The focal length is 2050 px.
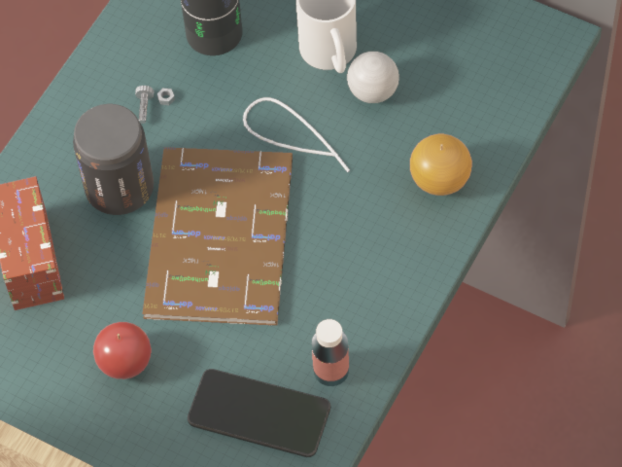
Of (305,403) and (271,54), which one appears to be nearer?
(305,403)

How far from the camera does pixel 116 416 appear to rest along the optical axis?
8.086 ft

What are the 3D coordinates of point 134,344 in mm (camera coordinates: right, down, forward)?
(-210, 132, 2446)

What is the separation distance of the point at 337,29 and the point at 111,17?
331 millimetres

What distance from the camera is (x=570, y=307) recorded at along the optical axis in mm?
3457

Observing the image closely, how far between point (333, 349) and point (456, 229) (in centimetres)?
27.3

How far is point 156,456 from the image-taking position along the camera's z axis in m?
2.437

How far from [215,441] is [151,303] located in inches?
7.83

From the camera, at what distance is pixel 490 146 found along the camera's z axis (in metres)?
2.638

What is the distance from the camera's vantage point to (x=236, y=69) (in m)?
2.710

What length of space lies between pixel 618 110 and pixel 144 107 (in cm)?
129.9

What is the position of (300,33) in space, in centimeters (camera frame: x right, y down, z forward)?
(-1.3, -26.0, 267.1)

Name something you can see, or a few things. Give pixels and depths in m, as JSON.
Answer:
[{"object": "mug", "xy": [327, 32], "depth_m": 2.633}, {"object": "box", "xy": [27, 246], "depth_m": 2.491}]

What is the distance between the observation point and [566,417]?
3.411 meters

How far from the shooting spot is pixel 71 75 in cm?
271.5

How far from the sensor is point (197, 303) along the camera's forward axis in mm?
2524

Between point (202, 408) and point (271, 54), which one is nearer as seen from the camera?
point (202, 408)
